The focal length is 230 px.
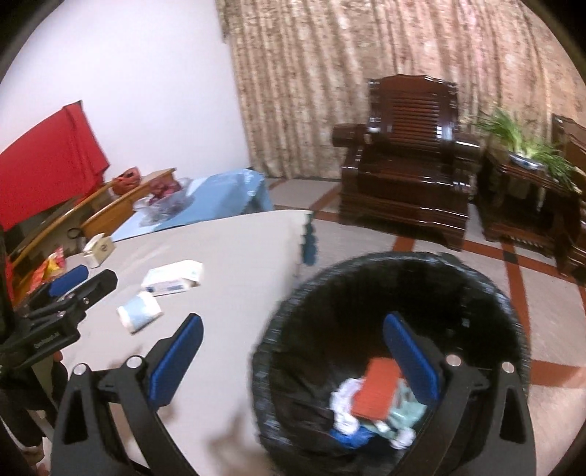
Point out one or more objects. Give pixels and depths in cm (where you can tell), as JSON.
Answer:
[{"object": "black-lined bin", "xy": [487, 303]}, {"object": "red-orange flat box", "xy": [377, 390], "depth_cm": 32.0}]

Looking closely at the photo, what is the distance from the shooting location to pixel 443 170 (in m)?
1.112

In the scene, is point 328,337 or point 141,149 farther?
point 141,149

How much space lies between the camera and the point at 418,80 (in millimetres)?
1106

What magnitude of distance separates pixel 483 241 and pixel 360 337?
1265mm

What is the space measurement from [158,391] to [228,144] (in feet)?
8.616

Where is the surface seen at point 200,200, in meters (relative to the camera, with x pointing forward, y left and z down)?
(0.815, 0.363, -0.193)

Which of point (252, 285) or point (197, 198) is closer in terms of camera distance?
point (252, 285)

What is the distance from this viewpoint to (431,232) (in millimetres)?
1172

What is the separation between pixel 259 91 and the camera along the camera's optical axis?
6.572 ft

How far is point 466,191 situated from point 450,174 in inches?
9.78

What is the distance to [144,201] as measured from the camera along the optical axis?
2.473 feet

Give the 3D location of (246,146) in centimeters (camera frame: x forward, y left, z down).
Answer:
(249.8, 56.9, -126.1)

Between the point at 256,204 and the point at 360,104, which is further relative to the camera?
the point at 360,104

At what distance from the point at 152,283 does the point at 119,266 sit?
0.285m

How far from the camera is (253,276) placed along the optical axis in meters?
0.395

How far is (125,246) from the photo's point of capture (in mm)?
629

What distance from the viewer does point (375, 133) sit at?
1.456 m
